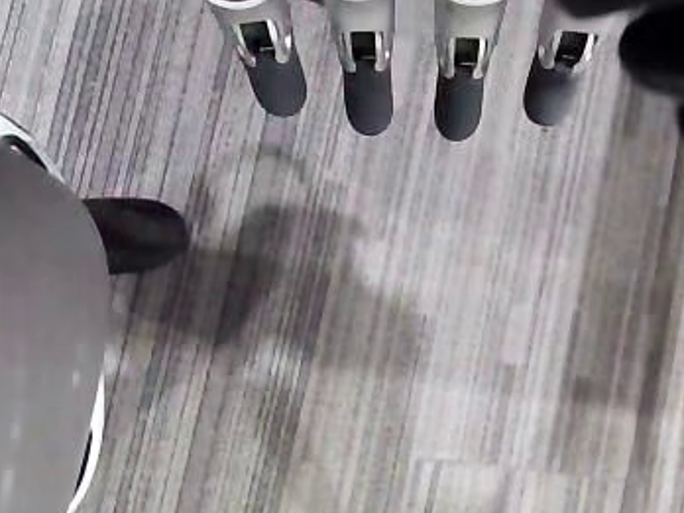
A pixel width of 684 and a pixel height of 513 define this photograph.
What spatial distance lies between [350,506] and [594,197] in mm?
467

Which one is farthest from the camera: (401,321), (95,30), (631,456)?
(631,456)

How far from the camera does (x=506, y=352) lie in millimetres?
689

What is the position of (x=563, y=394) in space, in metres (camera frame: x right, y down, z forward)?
(0.274, 0.170, 0.707)

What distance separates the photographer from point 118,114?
0.595m

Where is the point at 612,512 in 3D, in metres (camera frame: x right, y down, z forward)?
(0.348, 0.330, 0.725)

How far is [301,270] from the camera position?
63.6 cm

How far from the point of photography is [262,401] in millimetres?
630

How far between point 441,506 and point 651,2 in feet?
2.254

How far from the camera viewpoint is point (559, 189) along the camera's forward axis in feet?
2.316

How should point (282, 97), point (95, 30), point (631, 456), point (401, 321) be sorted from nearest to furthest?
point (282, 97), point (95, 30), point (401, 321), point (631, 456)

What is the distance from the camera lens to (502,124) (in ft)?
2.253

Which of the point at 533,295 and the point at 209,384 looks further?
the point at 533,295

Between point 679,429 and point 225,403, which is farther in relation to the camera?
point 679,429

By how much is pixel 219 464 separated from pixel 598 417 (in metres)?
0.456

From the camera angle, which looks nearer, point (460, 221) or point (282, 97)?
point (282, 97)

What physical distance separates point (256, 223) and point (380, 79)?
46.7cm

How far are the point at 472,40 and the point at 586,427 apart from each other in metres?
0.688

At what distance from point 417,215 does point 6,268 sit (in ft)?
1.725

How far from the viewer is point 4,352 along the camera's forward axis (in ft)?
0.535

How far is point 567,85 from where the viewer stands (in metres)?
0.152

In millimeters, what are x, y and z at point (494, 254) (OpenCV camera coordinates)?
(180, -3, 686)

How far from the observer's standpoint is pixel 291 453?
63.6cm
